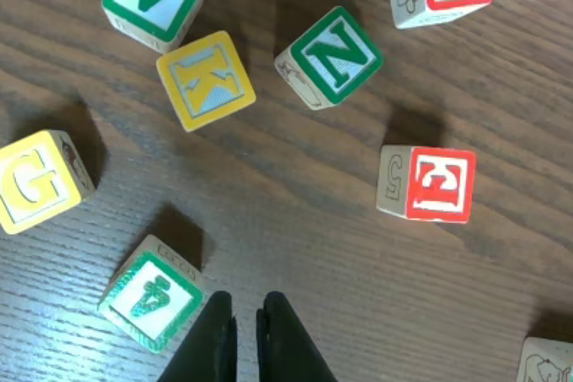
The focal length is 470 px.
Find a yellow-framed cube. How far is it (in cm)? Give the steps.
Pixel: (32, 175)
Endpoints: (16, 142), (52, 216)
Size in pixels = sqrt((52 - 16)^2 + (216 - 142)^2) = 82 px
True size ≈ 3.0 cm
Distance from the camera = focal length * true size / size in pixels = 470 * 3.0 / 82 = 17.2 cm
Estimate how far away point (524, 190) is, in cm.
23.1
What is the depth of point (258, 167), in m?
0.213
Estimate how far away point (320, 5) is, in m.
0.216
